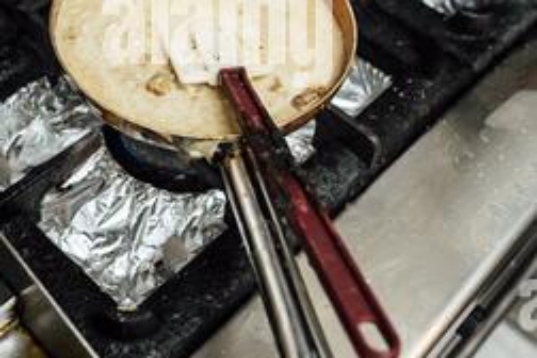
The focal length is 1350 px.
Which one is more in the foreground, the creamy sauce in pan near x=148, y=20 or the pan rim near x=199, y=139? the pan rim
